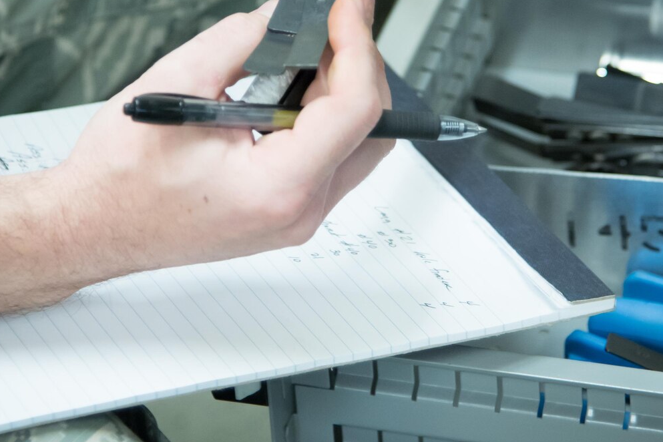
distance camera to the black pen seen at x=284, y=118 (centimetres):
59.1
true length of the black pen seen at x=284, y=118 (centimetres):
12.8
